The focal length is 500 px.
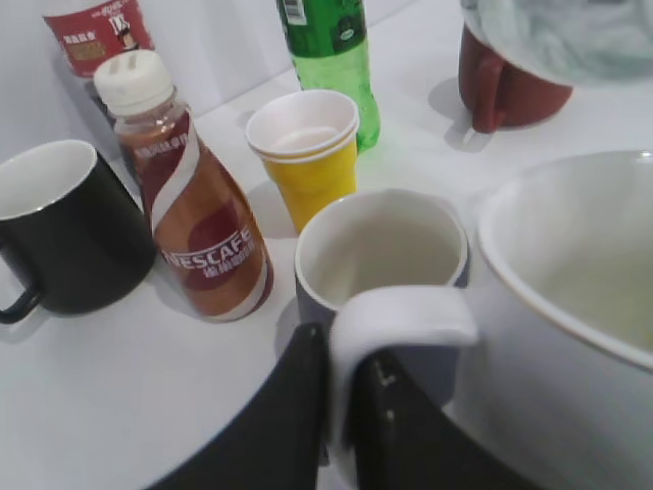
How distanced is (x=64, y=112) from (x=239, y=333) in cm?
28.1

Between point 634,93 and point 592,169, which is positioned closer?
point 592,169

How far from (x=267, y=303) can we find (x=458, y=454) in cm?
25.4

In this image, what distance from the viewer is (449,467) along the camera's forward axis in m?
0.07

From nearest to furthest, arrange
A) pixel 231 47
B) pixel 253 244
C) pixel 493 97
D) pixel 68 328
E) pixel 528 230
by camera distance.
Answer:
1. pixel 528 230
2. pixel 253 244
3. pixel 68 328
4. pixel 493 97
5. pixel 231 47

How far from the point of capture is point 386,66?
20.80 inches

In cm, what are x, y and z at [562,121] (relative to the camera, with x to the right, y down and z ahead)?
(18.7, -8.4, 40.1)

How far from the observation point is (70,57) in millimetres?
348

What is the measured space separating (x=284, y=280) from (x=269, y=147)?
8.9 centimetres

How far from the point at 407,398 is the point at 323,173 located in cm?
22.8

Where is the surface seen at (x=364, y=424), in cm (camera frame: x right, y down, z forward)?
(0.7, 3.5, 8.9)

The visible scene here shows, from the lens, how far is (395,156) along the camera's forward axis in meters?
0.41

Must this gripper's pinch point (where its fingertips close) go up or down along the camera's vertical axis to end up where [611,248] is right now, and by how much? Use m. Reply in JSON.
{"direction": "up", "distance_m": 0.026}

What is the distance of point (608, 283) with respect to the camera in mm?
136

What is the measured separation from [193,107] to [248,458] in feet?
1.61

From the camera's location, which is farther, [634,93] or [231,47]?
[231,47]

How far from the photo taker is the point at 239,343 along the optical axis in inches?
11.72

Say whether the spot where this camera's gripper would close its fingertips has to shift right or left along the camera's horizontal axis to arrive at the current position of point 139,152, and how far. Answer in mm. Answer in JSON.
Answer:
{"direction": "left", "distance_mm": 92}

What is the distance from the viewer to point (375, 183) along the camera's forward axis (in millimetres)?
391

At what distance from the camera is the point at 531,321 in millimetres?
88

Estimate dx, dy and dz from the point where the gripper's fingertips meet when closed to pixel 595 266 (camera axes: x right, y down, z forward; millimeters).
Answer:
(70, -21, 15)

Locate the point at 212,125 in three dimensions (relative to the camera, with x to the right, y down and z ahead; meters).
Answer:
(-0.115, -0.103, 0.506)

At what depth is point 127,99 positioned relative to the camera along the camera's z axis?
0.22m

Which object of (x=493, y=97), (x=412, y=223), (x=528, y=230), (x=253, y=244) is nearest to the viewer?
(x=528, y=230)

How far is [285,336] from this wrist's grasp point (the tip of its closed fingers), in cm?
17.9

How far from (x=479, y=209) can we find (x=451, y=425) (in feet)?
0.94

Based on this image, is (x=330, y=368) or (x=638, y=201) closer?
(x=330, y=368)
